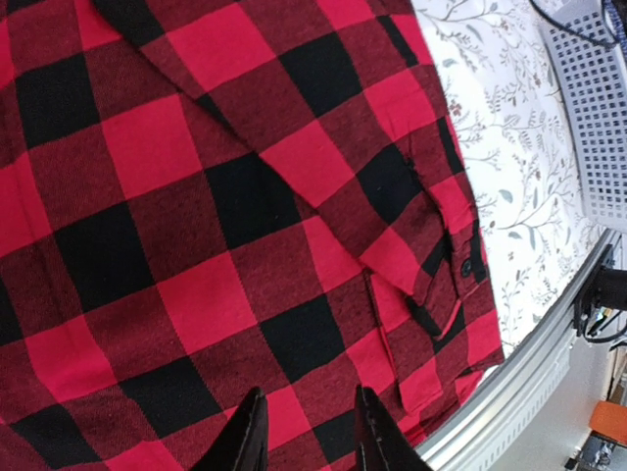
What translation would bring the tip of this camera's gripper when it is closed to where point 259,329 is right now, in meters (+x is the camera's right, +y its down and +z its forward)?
(-0.026, -0.002, 0.070)

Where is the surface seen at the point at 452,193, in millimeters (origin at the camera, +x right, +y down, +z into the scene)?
(91, -24, 200)

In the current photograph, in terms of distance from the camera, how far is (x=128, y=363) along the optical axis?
0.137m

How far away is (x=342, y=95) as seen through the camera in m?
0.170

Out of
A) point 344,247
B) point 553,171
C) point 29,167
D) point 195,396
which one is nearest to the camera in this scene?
point 29,167

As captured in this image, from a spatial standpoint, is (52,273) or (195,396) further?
(195,396)

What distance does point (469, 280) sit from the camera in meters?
0.215

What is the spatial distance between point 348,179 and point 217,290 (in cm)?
8.8

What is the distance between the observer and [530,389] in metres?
0.308

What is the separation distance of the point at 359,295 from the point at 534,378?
303 millimetres

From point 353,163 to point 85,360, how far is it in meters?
0.171

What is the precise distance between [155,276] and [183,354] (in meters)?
0.041

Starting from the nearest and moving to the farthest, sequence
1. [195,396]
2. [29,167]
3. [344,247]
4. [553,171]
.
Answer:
[29,167] < [195,396] < [344,247] < [553,171]

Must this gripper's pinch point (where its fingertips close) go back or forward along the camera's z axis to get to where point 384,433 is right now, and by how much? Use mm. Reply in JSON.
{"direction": "back", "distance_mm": 27}

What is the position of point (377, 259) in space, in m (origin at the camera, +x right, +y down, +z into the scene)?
(0.037, 0.016, 0.182)

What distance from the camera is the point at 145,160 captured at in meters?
0.138

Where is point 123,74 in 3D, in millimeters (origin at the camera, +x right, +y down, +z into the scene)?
(-89, -75, 130)

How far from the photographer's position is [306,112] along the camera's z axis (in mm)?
163

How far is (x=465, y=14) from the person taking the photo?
23.9cm

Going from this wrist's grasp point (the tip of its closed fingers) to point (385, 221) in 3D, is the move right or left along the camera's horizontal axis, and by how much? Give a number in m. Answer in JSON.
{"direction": "right", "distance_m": 0.042}

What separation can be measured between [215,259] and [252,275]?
0.79 inches

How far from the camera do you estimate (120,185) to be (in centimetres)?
13.4

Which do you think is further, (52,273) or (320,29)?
(320,29)

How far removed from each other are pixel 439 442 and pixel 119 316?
27.2 cm

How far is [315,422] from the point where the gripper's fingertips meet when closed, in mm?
105

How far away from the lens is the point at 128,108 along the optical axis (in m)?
0.133

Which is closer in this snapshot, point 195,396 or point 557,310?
point 195,396
